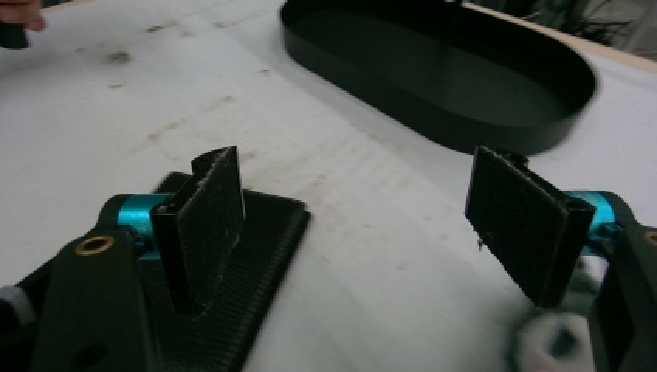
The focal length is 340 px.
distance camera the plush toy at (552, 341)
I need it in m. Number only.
0.154

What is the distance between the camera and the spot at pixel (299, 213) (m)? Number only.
0.197

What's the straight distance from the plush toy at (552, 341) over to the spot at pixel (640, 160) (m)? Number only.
0.167

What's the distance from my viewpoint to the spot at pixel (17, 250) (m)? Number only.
0.198

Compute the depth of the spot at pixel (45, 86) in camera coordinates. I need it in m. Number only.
0.311

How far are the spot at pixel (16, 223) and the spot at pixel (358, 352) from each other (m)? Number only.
0.224

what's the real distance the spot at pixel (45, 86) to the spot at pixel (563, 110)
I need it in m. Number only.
0.455

